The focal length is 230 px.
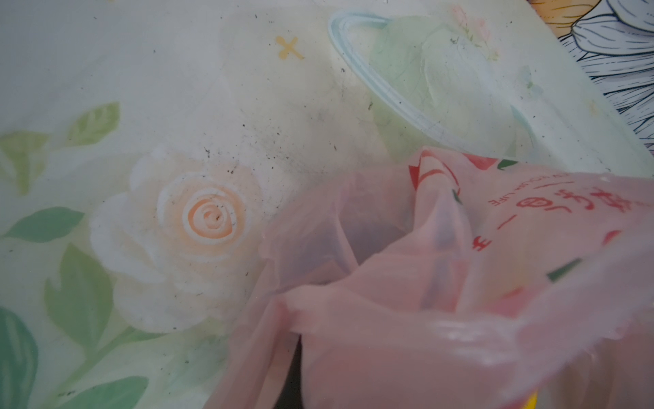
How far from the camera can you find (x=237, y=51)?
0.167 m

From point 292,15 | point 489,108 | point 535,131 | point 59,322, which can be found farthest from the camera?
point 535,131

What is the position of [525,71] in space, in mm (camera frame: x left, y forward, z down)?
(-270, 300, -155)

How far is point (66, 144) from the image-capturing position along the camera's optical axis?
0.410 ft

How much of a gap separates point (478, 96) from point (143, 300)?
13.41 inches

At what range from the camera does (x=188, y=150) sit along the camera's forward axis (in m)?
0.145

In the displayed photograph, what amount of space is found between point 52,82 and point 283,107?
12.9 cm

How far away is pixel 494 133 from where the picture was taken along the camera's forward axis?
25.4 centimetres

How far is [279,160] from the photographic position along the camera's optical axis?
163 mm

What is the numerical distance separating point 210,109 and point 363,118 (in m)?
0.118

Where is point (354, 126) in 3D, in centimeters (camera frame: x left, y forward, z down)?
(-2.9, 19.1, -5.5)

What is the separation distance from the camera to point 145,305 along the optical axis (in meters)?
0.125

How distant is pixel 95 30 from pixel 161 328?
169 mm

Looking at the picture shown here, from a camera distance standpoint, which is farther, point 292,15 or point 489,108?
point 489,108

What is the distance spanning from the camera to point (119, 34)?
0.143 metres

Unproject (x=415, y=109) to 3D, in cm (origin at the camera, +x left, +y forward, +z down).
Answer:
(-9.1, 21.8, -7.8)

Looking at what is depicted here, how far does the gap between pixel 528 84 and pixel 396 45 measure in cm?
20.9

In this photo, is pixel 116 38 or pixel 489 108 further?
pixel 489 108

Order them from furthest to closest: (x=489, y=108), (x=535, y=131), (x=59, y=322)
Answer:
(x=535, y=131), (x=489, y=108), (x=59, y=322)

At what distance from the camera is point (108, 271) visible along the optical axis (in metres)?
0.122

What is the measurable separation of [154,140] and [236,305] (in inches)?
4.17

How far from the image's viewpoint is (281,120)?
0.555 ft

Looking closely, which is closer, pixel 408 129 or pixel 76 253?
pixel 76 253
